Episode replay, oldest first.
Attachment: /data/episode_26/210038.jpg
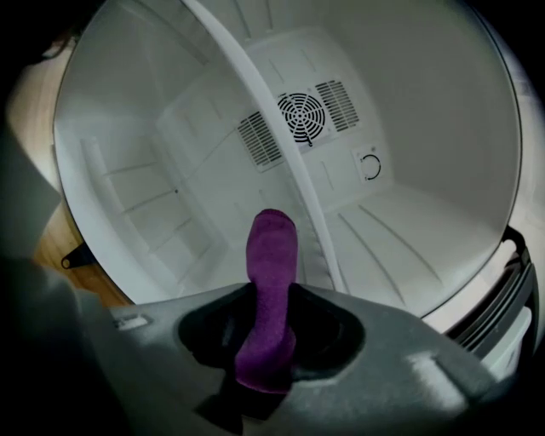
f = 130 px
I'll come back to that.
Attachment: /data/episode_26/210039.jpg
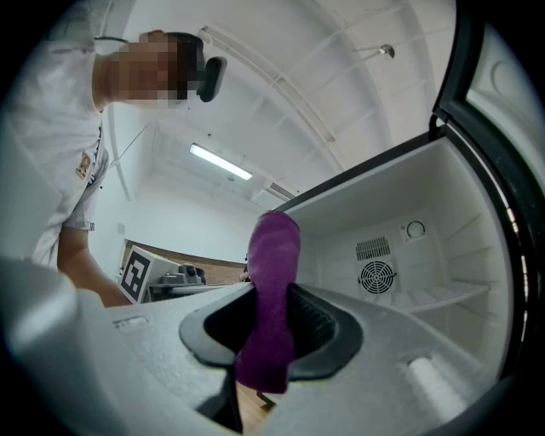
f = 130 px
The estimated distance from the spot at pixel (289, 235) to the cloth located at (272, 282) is 1.7 inches.
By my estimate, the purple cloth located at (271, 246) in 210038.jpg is 4.2 inches from the camera.
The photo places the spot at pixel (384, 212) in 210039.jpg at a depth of 9.5 inches.
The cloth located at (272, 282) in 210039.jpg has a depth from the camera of 3.8 inches.
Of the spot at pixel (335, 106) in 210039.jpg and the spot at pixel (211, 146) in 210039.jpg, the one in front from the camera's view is the spot at pixel (335, 106) in 210039.jpg.
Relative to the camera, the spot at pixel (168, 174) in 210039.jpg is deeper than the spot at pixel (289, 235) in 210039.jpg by 98.7 inches.
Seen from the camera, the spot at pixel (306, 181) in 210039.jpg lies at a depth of 130.6 inches.
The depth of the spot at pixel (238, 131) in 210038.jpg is 7.8 inches.
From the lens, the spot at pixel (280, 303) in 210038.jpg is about 3.6 inches away.
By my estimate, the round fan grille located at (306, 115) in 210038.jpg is 6.4 inches from the camera.
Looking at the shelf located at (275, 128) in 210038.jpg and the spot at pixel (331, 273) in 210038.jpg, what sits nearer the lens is the shelf located at (275, 128) in 210038.jpg.
